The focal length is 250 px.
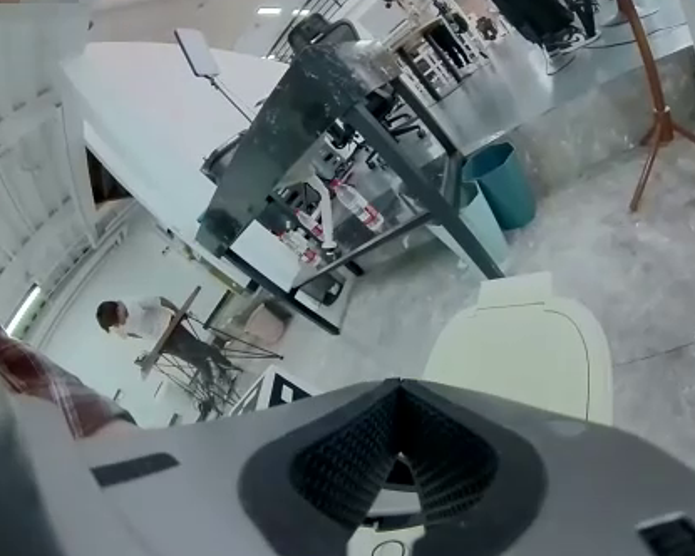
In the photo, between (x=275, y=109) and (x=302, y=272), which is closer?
(x=275, y=109)

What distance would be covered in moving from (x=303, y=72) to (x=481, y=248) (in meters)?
0.644

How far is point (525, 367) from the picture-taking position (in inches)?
8.68

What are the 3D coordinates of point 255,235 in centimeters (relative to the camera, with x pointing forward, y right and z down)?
(202.8, -74.8, -33.5)

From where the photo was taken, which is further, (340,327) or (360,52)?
(340,327)

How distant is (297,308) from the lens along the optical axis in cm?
134.6

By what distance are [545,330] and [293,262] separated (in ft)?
6.225

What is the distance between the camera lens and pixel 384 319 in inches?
48.10

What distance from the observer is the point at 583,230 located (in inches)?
23.45

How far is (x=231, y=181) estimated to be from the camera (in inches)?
29.99

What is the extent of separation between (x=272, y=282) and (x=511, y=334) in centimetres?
116.1

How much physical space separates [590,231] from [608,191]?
0.677 feet

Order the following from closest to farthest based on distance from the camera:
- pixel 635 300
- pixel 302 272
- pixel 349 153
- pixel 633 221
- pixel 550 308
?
pixel 550 308
pixel 635 300
pixel 633 221
pixel 302 272
pixel 349 153

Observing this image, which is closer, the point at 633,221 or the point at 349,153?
the point at 633,221

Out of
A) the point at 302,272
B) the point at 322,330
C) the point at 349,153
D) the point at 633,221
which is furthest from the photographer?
the point at 349,153

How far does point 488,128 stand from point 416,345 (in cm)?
99.7

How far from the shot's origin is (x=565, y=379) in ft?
0.594

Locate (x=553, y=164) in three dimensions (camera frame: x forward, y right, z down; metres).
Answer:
(0.735, 0.803, -0.451)

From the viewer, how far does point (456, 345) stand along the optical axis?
0.311m

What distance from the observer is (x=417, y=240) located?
4.334ft

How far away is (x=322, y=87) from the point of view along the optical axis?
45.2 cm

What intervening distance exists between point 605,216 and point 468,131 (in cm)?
77.9

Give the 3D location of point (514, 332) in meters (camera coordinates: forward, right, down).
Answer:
(0.249, 0.190, 0.067)
